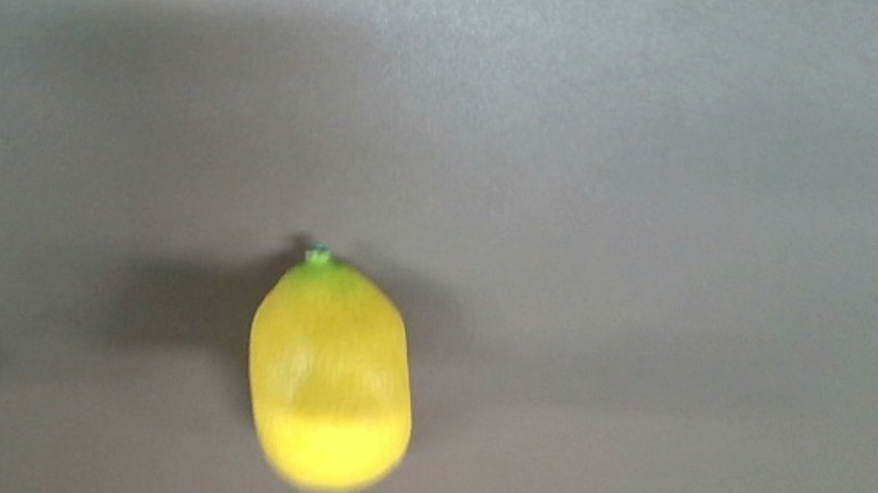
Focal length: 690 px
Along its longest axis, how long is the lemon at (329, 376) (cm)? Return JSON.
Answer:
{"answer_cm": 8}
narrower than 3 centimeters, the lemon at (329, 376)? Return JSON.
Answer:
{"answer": false}
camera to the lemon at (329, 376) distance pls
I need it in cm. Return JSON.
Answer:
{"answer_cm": 22}
